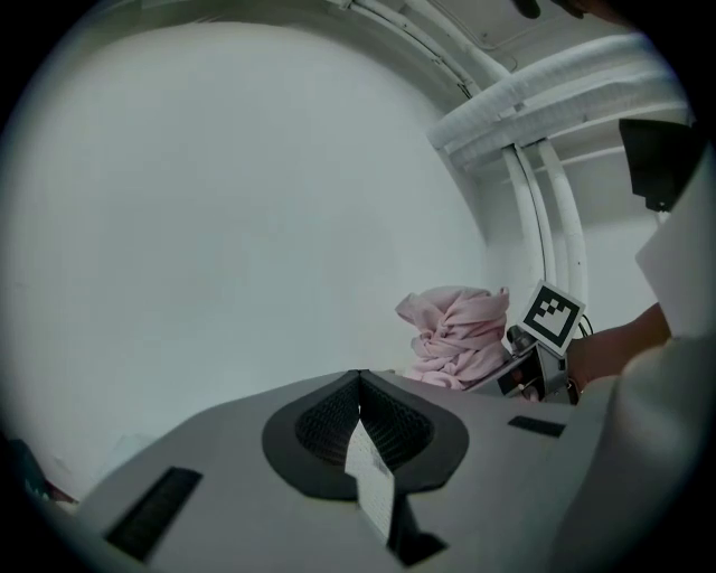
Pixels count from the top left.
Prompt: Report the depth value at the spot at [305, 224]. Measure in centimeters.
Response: 36.4 cm

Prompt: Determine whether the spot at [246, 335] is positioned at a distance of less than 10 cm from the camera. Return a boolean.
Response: false

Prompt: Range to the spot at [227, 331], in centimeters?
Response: 27.4 cm

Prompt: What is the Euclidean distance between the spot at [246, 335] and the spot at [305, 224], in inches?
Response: 10.6 in

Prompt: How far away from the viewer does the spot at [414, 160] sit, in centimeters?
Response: 60.2 cm

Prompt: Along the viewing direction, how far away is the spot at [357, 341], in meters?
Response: 0.415 m

